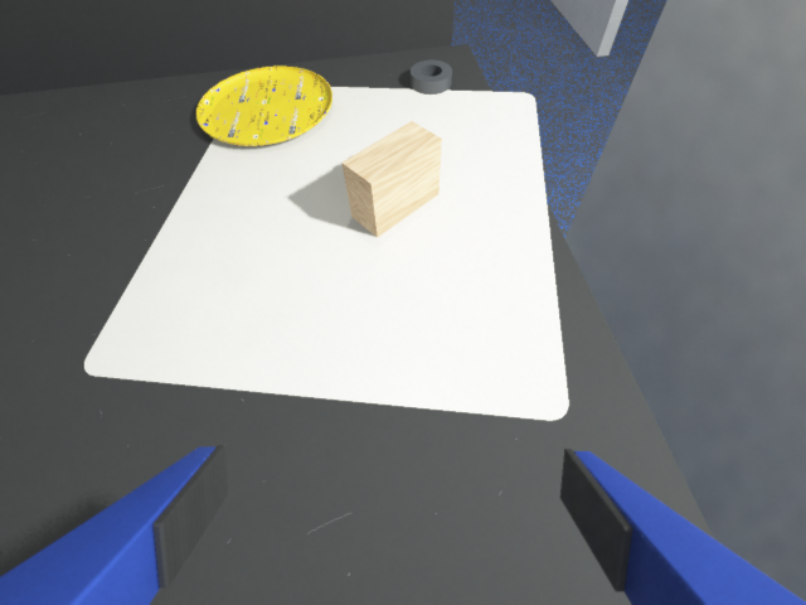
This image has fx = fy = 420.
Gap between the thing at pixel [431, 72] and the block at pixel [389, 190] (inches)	7.1
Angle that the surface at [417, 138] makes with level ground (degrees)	0
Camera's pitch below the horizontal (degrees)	56
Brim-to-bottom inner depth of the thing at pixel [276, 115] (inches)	0.4
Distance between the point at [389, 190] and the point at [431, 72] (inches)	12.4
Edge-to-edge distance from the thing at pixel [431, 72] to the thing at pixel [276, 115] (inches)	4.6
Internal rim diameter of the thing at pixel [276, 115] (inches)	7.4
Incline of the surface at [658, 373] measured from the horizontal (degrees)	90
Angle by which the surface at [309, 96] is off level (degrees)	0
